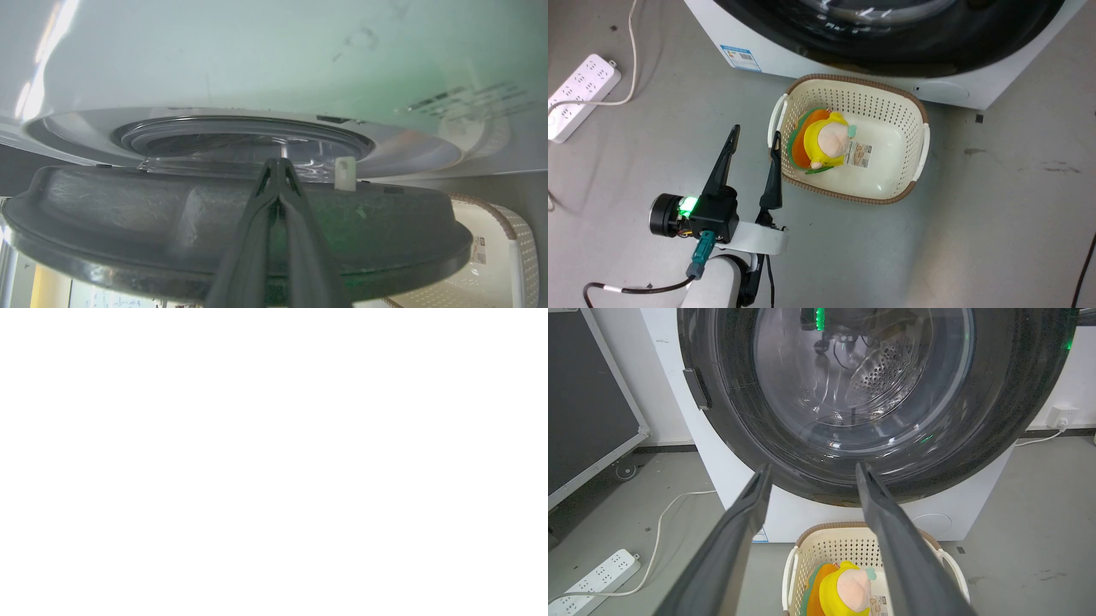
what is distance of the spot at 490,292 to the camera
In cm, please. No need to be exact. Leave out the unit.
37
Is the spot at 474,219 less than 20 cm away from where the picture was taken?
No
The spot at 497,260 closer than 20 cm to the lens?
No
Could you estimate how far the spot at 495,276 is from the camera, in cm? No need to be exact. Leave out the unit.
37
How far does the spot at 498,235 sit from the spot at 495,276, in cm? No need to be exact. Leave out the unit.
8
